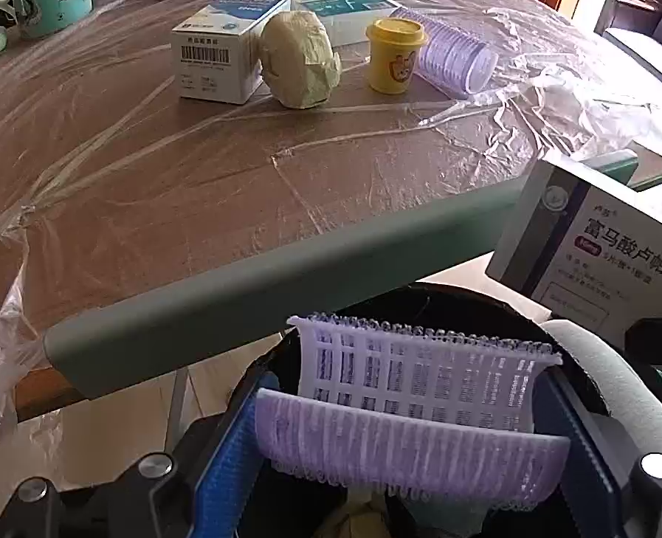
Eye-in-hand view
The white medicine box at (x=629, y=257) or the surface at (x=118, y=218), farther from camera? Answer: the surface at (x=118, y=218)
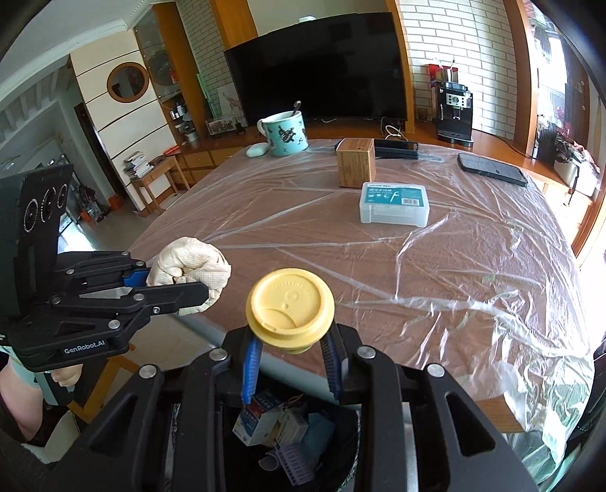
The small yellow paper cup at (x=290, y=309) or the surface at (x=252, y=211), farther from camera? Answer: the surface at (x=252, y=211)
